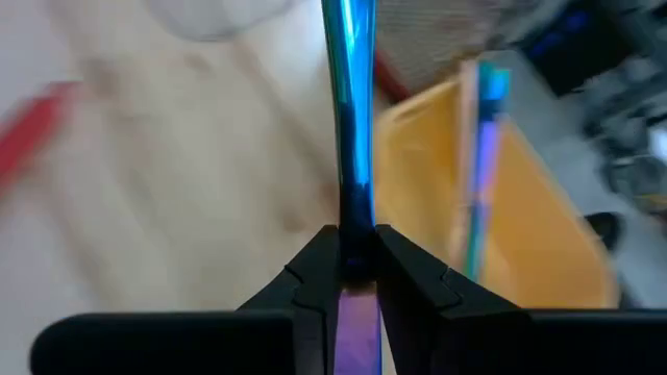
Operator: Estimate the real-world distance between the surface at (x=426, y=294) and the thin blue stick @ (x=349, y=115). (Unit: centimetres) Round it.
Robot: approx. 5 centimetres
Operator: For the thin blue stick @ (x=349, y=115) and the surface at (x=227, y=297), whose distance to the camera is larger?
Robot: the surface at (x=227, y=297)
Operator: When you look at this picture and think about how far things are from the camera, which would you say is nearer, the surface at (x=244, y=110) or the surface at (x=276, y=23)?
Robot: the surface at (x=244, y=110)
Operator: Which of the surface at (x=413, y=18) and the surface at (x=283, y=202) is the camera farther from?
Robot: the surface at (x=413, y=18)
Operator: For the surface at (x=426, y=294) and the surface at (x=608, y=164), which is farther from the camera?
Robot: the surface at (x=608, y=164)
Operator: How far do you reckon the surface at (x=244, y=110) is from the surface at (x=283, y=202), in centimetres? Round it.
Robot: approx. 8 centimetres
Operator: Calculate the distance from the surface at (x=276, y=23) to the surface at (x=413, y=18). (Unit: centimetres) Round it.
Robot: approx. 12 centimetres
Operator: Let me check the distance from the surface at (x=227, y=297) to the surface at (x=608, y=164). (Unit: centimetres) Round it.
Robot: approx. 276 centimetres
